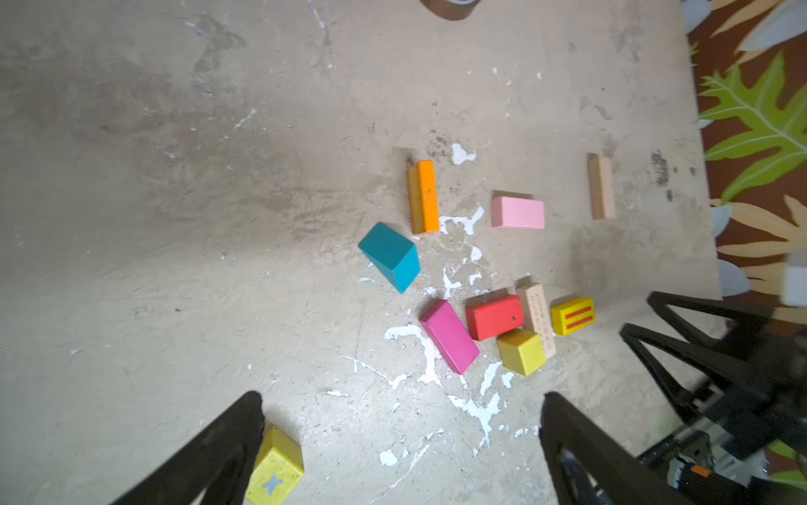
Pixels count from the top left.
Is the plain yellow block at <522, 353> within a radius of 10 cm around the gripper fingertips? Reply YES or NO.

NO.

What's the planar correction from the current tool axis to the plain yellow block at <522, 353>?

Right 11.8 cm, down 11.6 cm.

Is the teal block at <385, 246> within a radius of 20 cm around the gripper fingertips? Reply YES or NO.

YES.

